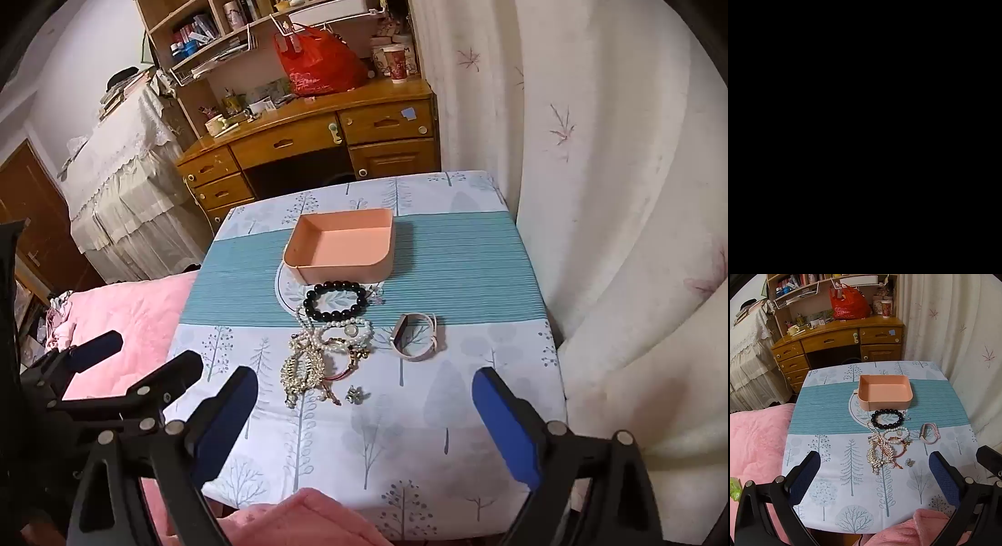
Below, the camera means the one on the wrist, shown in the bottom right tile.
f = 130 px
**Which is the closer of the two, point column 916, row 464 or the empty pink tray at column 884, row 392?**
point column 916, row 464

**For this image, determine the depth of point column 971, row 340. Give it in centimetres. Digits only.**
26.8

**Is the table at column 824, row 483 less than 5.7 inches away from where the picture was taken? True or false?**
false

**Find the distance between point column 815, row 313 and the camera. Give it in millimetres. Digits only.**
1069

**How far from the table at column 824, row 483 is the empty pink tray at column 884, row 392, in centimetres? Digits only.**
36.3

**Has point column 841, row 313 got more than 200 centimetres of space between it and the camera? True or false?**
false

